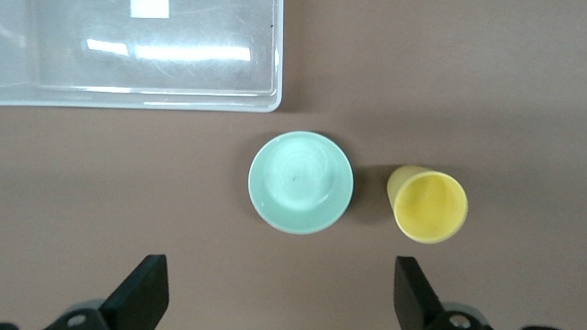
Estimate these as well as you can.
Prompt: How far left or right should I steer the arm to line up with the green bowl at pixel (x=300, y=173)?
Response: Right by 0.004 m.

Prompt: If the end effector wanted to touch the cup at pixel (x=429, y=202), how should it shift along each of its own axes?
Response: Right by 0.157 m, down by 0.047 m, forward by 0.292 m.

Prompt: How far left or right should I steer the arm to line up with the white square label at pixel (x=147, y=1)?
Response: Left by 0.177 m.

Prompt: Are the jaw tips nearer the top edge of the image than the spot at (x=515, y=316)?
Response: Yes.

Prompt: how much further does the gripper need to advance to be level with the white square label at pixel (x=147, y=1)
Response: 0.311 m.

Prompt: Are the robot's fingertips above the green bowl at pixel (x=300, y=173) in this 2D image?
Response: No.

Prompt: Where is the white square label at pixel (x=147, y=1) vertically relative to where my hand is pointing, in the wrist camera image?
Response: Up by 0.192 m.

